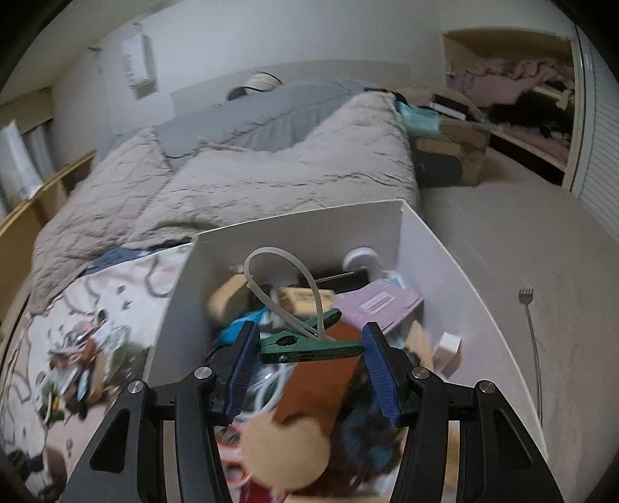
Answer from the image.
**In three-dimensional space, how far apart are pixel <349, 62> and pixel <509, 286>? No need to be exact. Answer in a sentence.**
The direct distance between pixel <349, 62> and pixel <509, 286> works out to 109 cm.

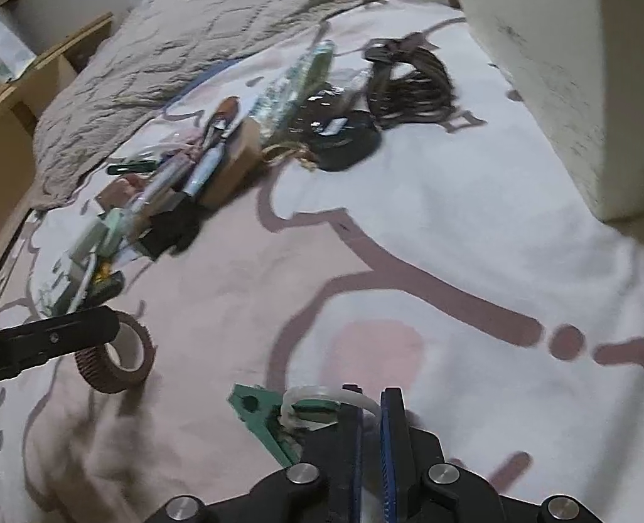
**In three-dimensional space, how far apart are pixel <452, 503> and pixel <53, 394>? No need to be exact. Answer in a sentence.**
The direct distance between pixel <452, 503> and pixel <53, 394> works out to 31 cm.

